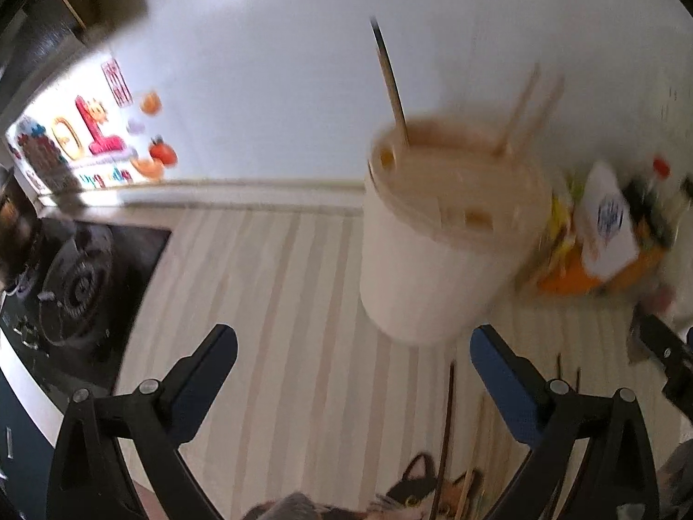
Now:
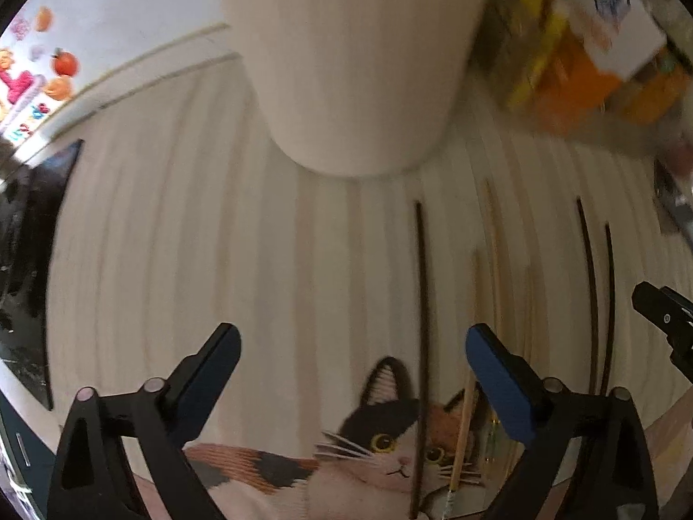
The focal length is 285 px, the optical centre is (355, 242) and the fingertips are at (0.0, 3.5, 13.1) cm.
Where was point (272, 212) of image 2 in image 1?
[359, 358]
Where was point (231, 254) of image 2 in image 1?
[328, 382]
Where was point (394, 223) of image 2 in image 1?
[436, 376]
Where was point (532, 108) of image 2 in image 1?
[539, 291]
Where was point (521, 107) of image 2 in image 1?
[531, 292]
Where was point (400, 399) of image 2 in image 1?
[427, 476]
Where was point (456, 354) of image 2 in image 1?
[463, 453]
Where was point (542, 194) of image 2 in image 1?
[533, 355]
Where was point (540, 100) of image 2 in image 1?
[545, 287]
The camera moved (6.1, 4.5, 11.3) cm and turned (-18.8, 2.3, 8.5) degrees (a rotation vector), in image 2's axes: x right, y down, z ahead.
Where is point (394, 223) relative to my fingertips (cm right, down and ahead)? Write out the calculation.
Same point in image 1: (436, 376)
Lens distortion: too large to triangulate
Depth ≈ 18.5 cm
Right of the camera = (x − centre x) × depth ÷ focal length = (394 − 355) × 18.5 ÷ 285 = 2.5 cm
Down from the camera = (y − centre y) × depth ÷ focal length = (223 − 242) × 18.5 ÷ 285 = -1.2 cm
Offset = (right, down, depth) − fingertips = (2.5, -1.2, 18.5) − (0.0, 3.5, 13.1) = (2.5, -4.7, 5.4) cm
Between the fingers? no
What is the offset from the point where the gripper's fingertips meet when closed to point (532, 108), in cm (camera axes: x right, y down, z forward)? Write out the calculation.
Same point in image 1: (539, 291)
Lens distortion: too large to triangulate
Depth ≈ 19.0 cm
Right of the camera ≈ 15.2 cm
Down from the camera ≈ -11.6 cm
Offset = (right, down, depth) − fingertips = (15.2, -11.6, 19.0) − (0.0, 3.5, 13.1) = (15.2, -15.1, 5.9) cm
Between the fingers? no
